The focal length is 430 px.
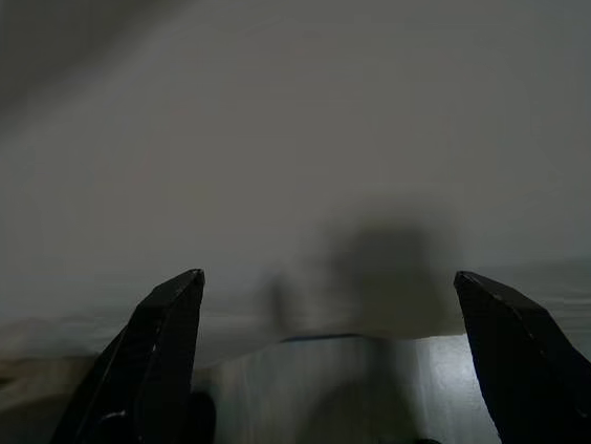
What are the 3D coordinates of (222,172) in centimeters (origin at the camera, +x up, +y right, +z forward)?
(2.6, -3.9, 22.5)

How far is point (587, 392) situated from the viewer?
67 mm

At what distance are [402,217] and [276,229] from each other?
2.41 inches

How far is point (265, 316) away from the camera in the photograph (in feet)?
0.71

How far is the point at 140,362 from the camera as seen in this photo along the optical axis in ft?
0.24

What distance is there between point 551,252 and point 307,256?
0.11 metres

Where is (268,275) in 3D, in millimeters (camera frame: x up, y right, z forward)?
(-26, -13, 208)

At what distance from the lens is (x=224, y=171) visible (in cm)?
22.5

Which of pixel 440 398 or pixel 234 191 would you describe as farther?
pixel 440 398

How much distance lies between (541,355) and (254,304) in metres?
0.15

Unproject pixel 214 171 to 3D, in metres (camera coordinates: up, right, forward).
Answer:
(0.027, -0.044, 0.226)

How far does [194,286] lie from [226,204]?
0.12 m

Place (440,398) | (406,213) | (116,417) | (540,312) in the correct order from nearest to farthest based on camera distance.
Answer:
(116,417) < (540,312) < (406,213) < (440,398)

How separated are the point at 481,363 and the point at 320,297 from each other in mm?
115

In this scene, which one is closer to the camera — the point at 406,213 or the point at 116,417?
the point at 116,417

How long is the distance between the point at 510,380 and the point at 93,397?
0.253 ft

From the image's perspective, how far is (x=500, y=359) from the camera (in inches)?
3.47

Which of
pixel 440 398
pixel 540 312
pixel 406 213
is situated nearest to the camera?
pixel 540 312

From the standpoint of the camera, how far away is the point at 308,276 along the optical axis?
205 mm

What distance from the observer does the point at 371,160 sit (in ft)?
0.68

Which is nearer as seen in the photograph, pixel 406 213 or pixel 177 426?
pixel 177 426

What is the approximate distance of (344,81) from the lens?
229 mm

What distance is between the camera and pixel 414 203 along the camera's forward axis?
0.646 ft
